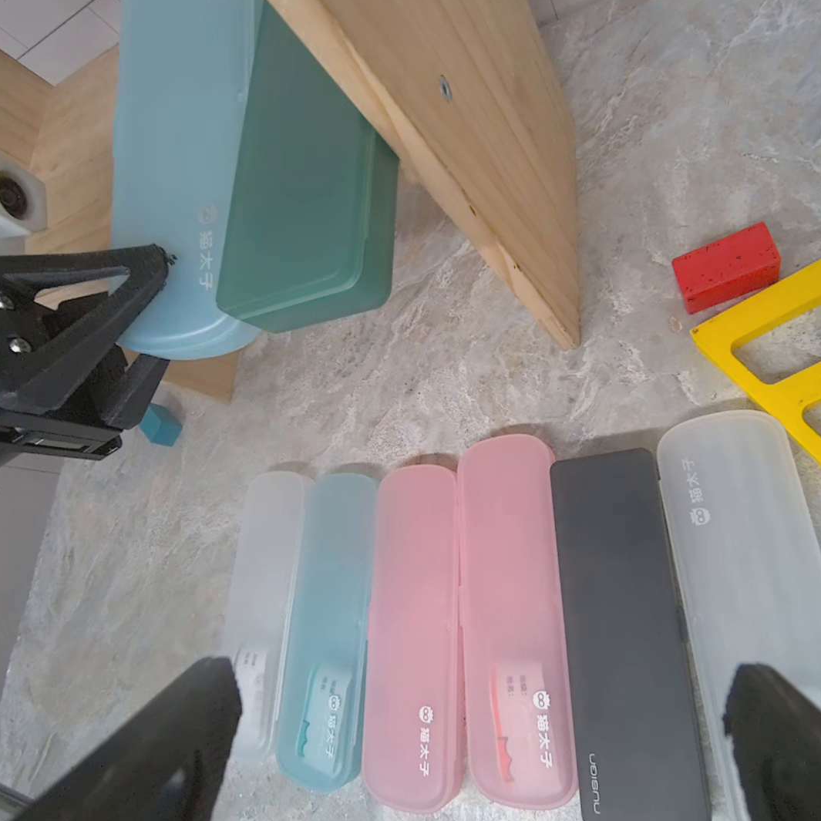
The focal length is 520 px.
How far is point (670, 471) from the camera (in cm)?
33.2
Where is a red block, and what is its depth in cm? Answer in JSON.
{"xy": [730, 269], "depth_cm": 33.2}
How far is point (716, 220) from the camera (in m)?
0.372
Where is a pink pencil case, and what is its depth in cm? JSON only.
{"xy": [514, 667], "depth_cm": 34.3}
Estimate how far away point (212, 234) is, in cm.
23.9
